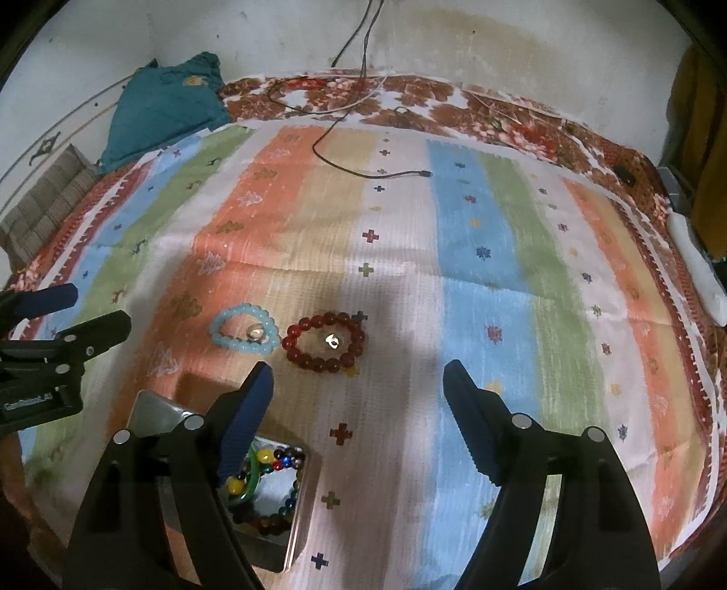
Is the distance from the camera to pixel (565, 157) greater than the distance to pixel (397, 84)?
nope
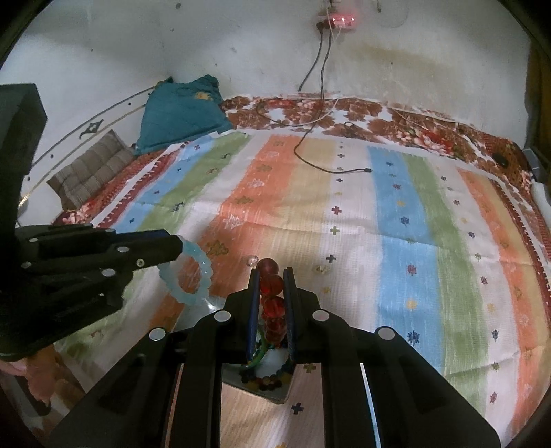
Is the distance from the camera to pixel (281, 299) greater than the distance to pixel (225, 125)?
nope
